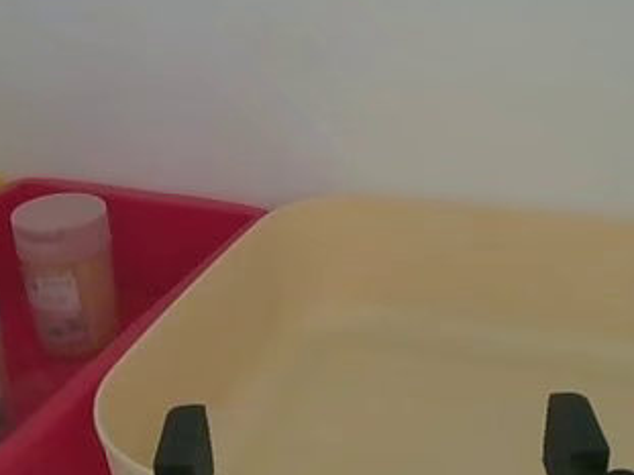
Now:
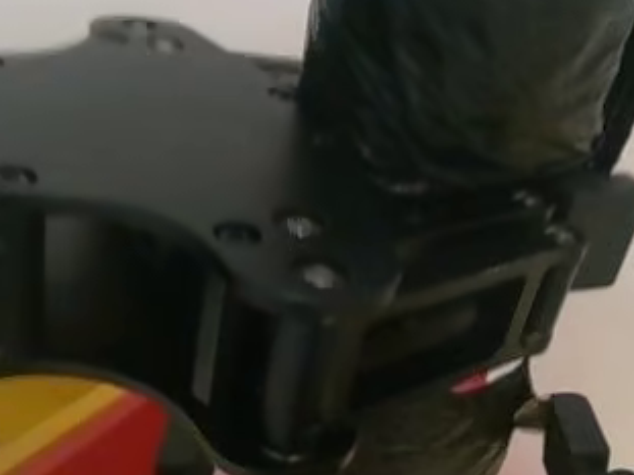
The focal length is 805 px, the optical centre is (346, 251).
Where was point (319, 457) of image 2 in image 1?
moved
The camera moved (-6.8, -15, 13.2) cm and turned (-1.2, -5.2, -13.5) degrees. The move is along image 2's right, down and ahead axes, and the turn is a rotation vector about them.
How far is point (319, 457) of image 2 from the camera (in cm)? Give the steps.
In image 1: it moved, so can't triangulate
Depth ~ 8.8 cm
